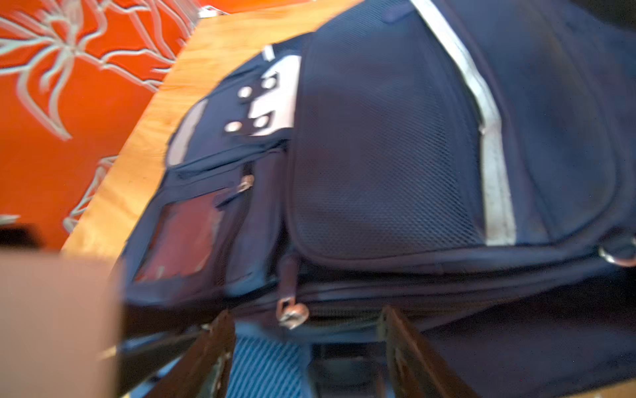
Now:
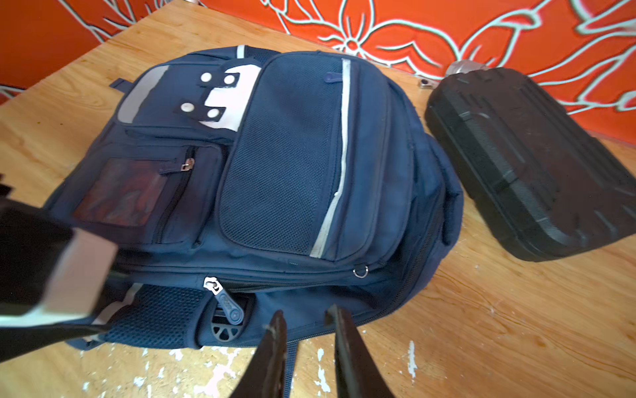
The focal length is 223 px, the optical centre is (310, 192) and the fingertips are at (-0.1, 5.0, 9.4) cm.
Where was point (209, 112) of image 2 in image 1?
[257, 122]
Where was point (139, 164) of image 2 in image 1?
[193, 202]
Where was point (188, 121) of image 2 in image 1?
[238, 139]
